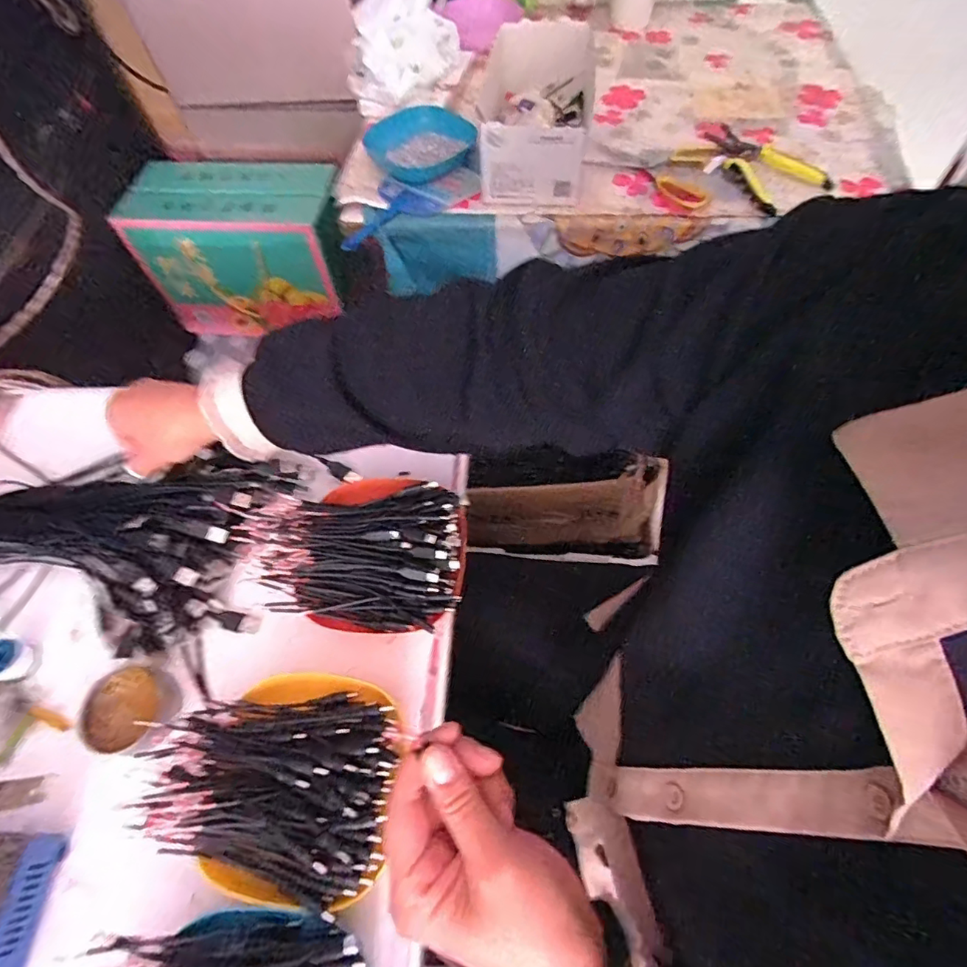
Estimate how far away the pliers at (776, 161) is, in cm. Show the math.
Edge pixels: (699, 130), (832, 190)
Actual size parallel to the image plane ≈ 18.5 cm
Size in pixels = √((832 - 699)² + (190 - 130)²) = 146 px
Focal length ≈ 540 px
Distance = focal length · actual size / size in pixels = 540 · 18.5 / 146 = 68.4 cm
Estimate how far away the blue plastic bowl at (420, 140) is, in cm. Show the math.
Edge pixels: (362, 140), (477, 140)
Actual size parallel to the image plane ≈ 15.5 cm
Size in pixels = 477 - 362 = 115 px
Distance = focal length · actual size / size in pixels = 540 · 15.5 / 115 = 72.8 cm
